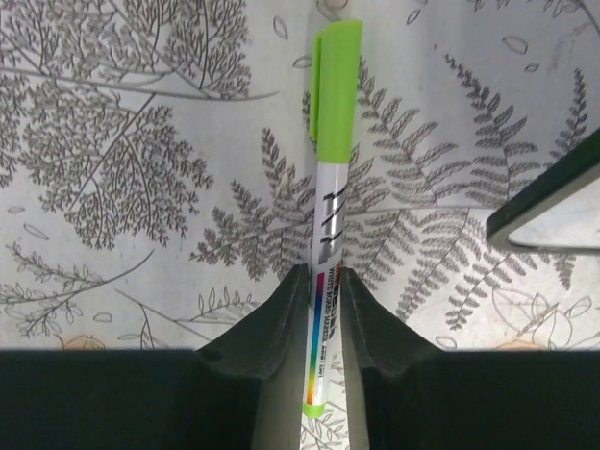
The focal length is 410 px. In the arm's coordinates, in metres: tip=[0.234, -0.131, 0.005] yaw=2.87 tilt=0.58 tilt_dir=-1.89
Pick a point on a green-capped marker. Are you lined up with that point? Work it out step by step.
Green-capped marker: at (330, 210)
Where the gripper would land: (325, 275)
Offset right in the picture ≈ 0.001 m
Offset up in the picture ≈ 0.025 m
Picture right, in the arm's axes = (cos(yaw), sin(yaw)) = (cos(2.87), sin(2.87)) = (-0.963, 0.268)
Picture up, in the arm's axes = (-sin(yaw), cos(yaw)) = (-0.268, -0.963)
Move = offset right × picture right + offset up × picture up = 0.001 × (-0.963, 0.268) + 0.025 × (-0.268, -0.963) = (-0.008, -0.024) m
Target = tip + move = (0.234, -0.131) + (-0.008, -0.024) = (0.226, -0.155) m
Distance to move = √((-0.008)² + (-0.024)²) = 0.025 m
Lined up (within 0.02 m)? 0.025 ≥ 0.02, so no
